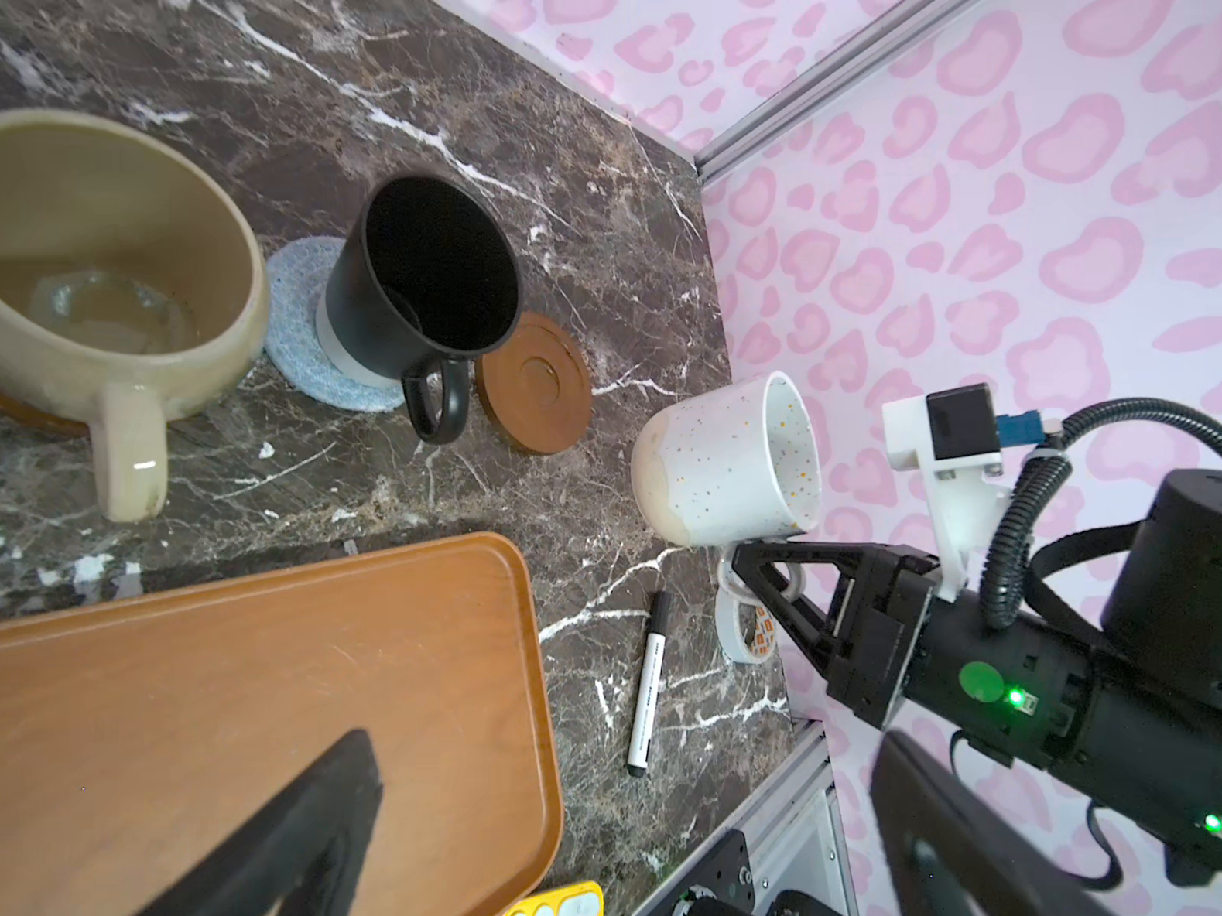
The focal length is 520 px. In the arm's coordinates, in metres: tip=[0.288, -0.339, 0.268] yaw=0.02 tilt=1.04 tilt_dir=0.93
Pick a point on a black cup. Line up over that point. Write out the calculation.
Black cup: at (420, 272)
Where the gripper would land: (248, 680)
Gap right in the picture: about 0.044 m
Gap up in the picture: about 0.224 m
Picture right, in the arm's axes = (cos(yaw), sin(yaw)) = (cos(0.02), sin(0.02)) = (1.000, 0.020)
Picture up, in the arm's axes = (-sin(yaw), cos(yaw)) = (-0.020, 1.000)
Move = gap right * picture right + gap up * picture up = 0.044 * (1.000, 0.020) + 0.224 * (-0.020, 1.000) = (0.040, 0.225) m
Target = tip + move = (0.288, -0.339) + (0.040, 0.225) = (0.328, -0.114) m
Length of the move = sqrt(0.040^2 + 0.225^2) = 0.229 m
Lined up before moving (within 0.02 m)? 0.229 >= 0.02, so no
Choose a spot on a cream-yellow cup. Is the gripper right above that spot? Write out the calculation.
Cream-yellow cup: at (80, 264)
Where the gripper would land: (248, 680)
Gap right in the picture: about -0.097 m
Gap up in the picture: about 0.172 m
Picture right, in the arm's axes = (cos(yaw), sin(yaw)) = (cos(0.02), sin(0.02)) = (1.000, 0.020)
Picture up, in the arm's axes = (-sin(yaw), cos(yaw)) = (-0.020, 1.000)
Move = gap right * picture right + gap up * picture up = -0.097 * (1.000, 0.020) + 0.172 * (-0.020, 1.000) = (-0.100, 0.170) m
Target = tip + move = (0.288, -0.339) + (-0.100, 0.170) = (0.188, -0.169) m
Length of the move = sqrt((-0.100)^2 + 0.170^2) = 0.197 m
Lined up (within 0.02 m)? 0.197 >= 0.02, so no
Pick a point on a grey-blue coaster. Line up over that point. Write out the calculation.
Grey-blue coaster: at (292, 338)
Where the gripper would land: (248, 680)
Gap right in the picture: about -0.009 m (measured in the arm's xy plane; from this camera angle, the point appears right of the landing spot)
Gap up in the picture: about 0.174 m
Picture right, in the arm's axes = (cos(yaw), sin(yaw)) = (cos(0.02), sin(0.02)) = (1.000, 0.020)
Picture up, in the arm's axes = (-sin(yaw), cos(yaw)) = (-0.020, 1.000)
Move = gap right * picture right + gap up * picture up = -0.009 * (1.000, 0.020) + 0.174 * (-0.020, 1.000) = (-0.012, 0.174) m
Target = tip + move = (0.288, -0.339) + (-0.012, 0.174) = (0.276, -0.165) m
Length of the move = sqrt((-0.012)^2 + 0.174^2) = 0.174 m
Lined up before moving (within 0.02 m)? 0.174 >= 0.02, so no
